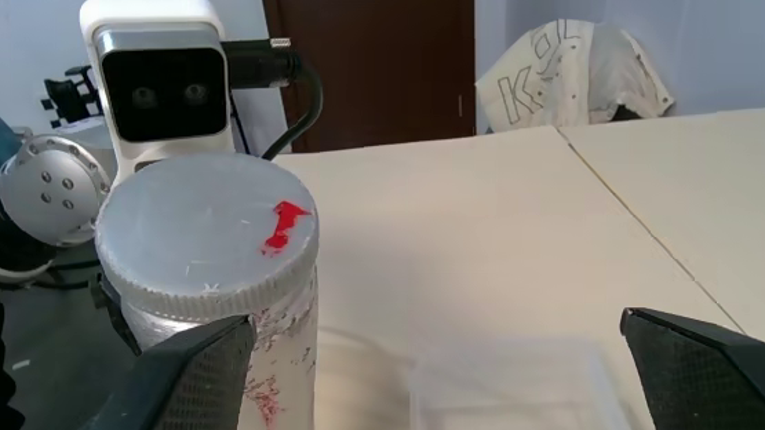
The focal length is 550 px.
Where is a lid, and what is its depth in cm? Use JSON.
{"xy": [207, 236], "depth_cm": 13.7}
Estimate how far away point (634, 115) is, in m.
1.121
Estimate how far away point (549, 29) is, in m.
1.360
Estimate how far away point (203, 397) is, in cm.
7.7
